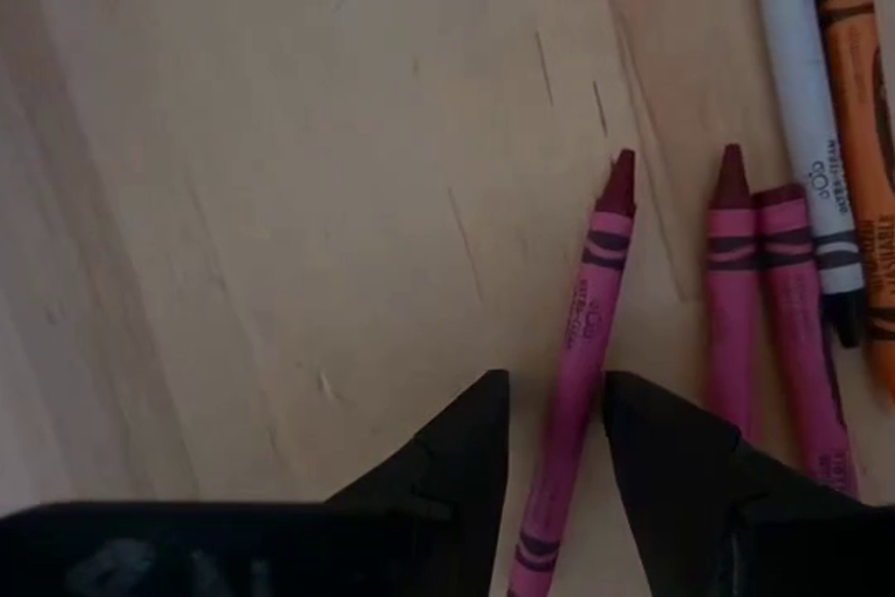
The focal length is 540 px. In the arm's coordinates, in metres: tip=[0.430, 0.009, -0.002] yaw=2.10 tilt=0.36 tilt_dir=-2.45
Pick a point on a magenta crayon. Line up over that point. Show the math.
Magenta crayon: at (788, 247)
Spot straight below the gripper: (571, 397)
Offset right in the image ≈ 0.039 m
Offset up in the image ≈ 0.028 m
Image right, in the arm's axes = (cos(yaw), sin(yaw)) = (cos(2.10), sin(2.10)) = (-0.505, 0.863)
Image up, in the arm's axes = (-sin(yaw), cos(yaw)) = (-0.863, -0.505)
Move = offset right * image right + offset up * image up = 0.039 * (-0.505, 0.863) + 0.028 * (-0.863, -0.505) = (-0.044, 0.020) m
New position = tip + move = (0.430, 0.009) + (-0.044, 0.020) = (0.386, 0.029) m
Length of the move = sqrt((-0.044)^2 + 0.020^2) = 0.048 m
Lined up before moving (within 0.02 m)? 0.048 >= 0.02, so no
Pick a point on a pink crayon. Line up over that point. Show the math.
Pink crayon: at (733, 284)
Spot straight below the gripper: (571, 397)
Offset right in the image ≈ 0.029 m
Offset up in the image ≈ 0.022 m
Image right, in the arm's axes = (cos(yaw), sin(yaw)) = (cos(2.10), sin(2.10)) = (-0.505, 0.863)
Image up, in the arm's axes = (-sin(yaw), cos(yaw)) = (-0.863, -0.505)
Move = offset right * image right + offset up * image up = 0.029 * (-0.505, 0.863) + 0.022 * (-0.863, -0.505) = (-0.034, 0.014) m
New position = tip + move = (0.430, 0.009) + (-0.034, 0.014) = (0.396, 0.023) m
Length of the move = sqrt((-0.034)^2 + 0.014^2) = 0.037 m
Lined up before moving (within 0.02 m)? 0.037 >= 0.02, so no
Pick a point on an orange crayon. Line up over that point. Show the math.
Orange crayon: at (854, 60)
Spot straight below the gripper: (571, 397)
Offset right in the image ≈ 0.050 m
Offset up in the image ≈ 0.062 m
Image right, in the arm's axes = (cos(yaw), sin(yaw)) = (cos(2.10), sin(2.10)) = (-0.505, 0.863)
Image up, in the arm's axes = (-sin(yaw), cos(yaw)) = (-0.863, -0.505)
Move = offset right * image right + offset up * image up = 0.050 * (-0.505, 0.863) + 0.062 * (-0.863, -0.505) = (-0.079, 0.012) m
New position = tip + move = (0.430, 0.009) + (-0.079, 0.012) = (0.351, 0.021) m
Length of the move = sqrt((-0.079)^2 + 0.012^2) = 0.080 m
Lined up before moving (within 0.02 m)? 0.080 >= 0.02, so no
